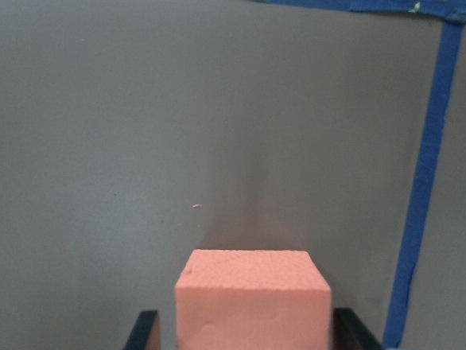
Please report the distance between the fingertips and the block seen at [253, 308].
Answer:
30mm
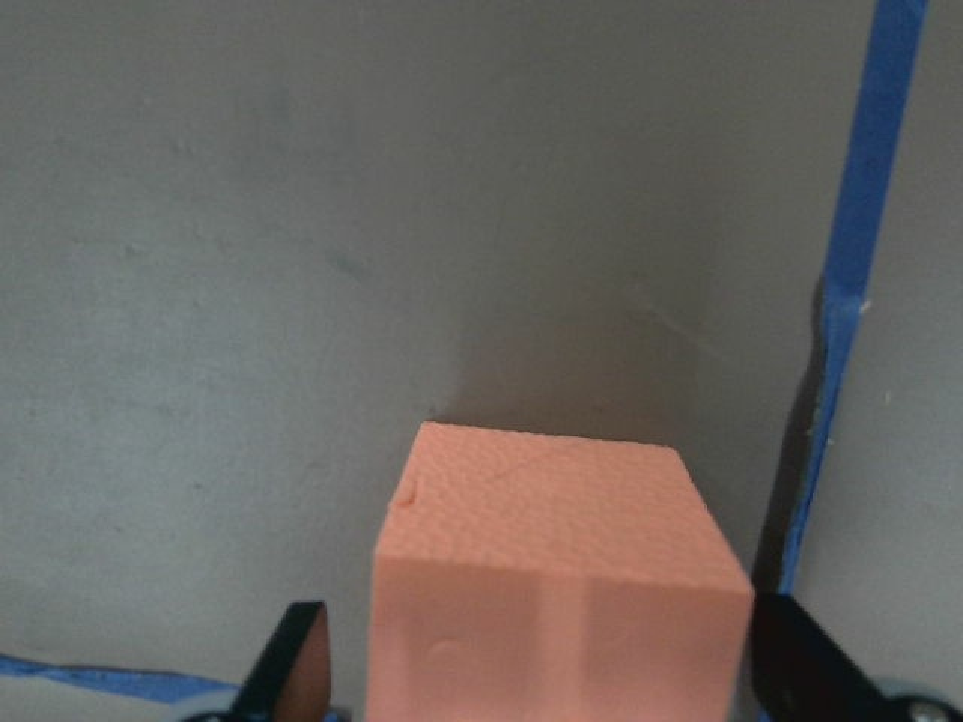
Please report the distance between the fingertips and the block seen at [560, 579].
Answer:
63mm
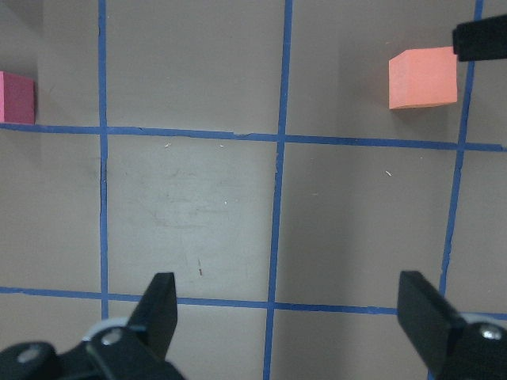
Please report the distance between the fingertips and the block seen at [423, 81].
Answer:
357mm
